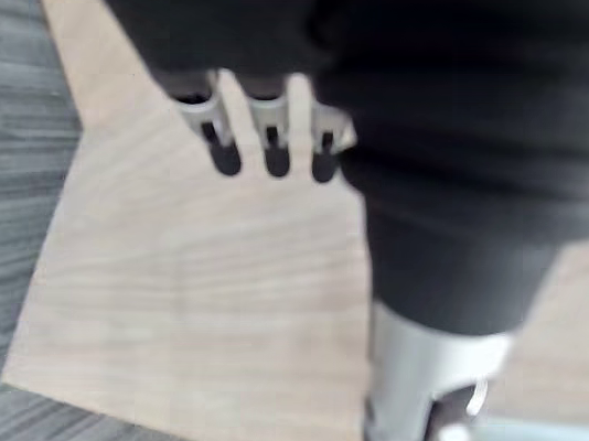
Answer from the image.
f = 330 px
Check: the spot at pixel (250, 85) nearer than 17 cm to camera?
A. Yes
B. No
A.
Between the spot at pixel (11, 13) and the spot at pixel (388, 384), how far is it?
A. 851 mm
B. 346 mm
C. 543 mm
A.
